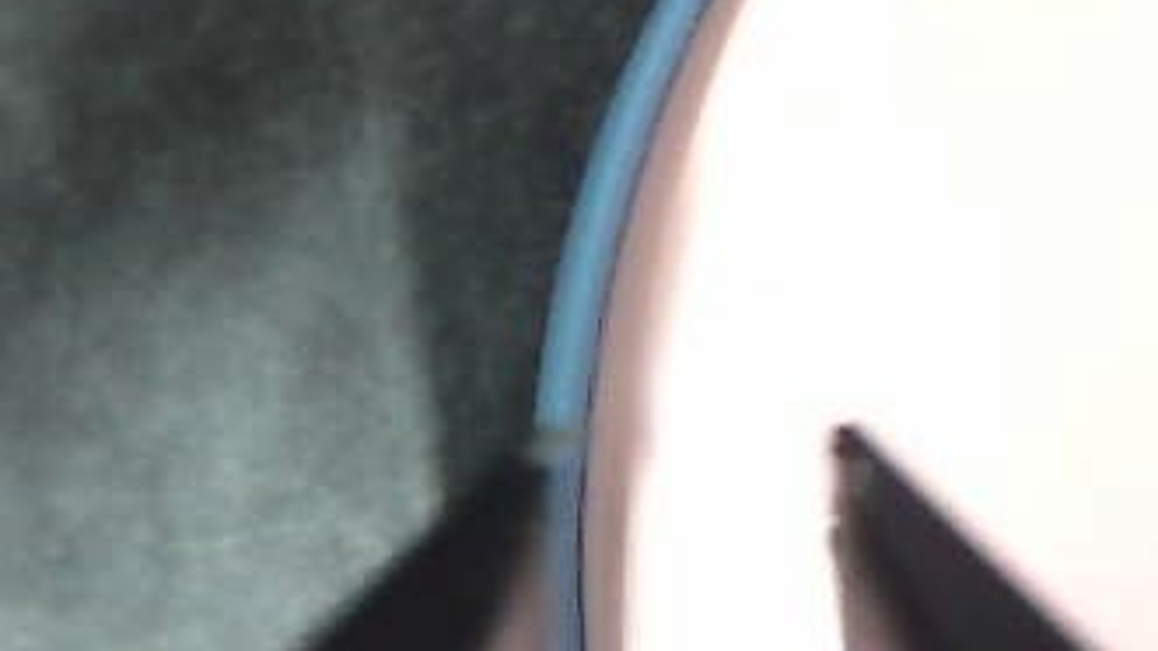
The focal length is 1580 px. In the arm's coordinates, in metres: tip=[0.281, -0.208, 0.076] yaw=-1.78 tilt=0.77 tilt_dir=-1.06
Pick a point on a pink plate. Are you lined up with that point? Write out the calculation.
Pink plate: pixel (1117, 138)
Going straight down, the gripper lands at: (631, 465)
Gap right in the picture ≈ 0.107 m
Gap up in the picture ≈ 0.035 m
Picture right, in the arm's axes = (cos(yaw), sin(yaw)) = (cos(-1.78), sin(-1.78)) = (-0.208, -0.978)
Picture up, in the arm's axes = (-sin(yaw), cos(yaw)) = (0.978, -0.208)
Move = gap right × picture right + gap up × picture up = 0.107 × (-0.208, -0.978) + 0.035 × (0.978, -0.208) = (0.012, -0.112) m
New position = tip + move = (0.281, -0.208) + (0.012, -0.112) = (0.293, -0.320) m
Length of the move = √(0.012² + (-0.112)²) = 0.113 m
Lined up (within 0.02 m)? 0.113 ≥ 0.02, so no
